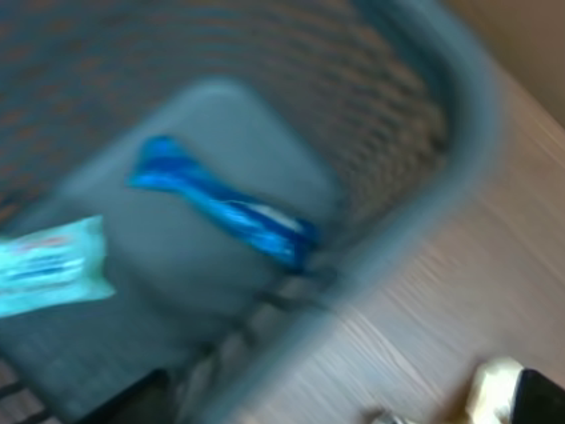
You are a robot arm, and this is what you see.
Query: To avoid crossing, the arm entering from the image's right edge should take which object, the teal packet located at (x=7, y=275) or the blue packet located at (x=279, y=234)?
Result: the blue packet
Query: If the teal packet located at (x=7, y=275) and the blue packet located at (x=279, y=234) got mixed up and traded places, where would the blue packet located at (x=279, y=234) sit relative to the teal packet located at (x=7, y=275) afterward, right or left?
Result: left
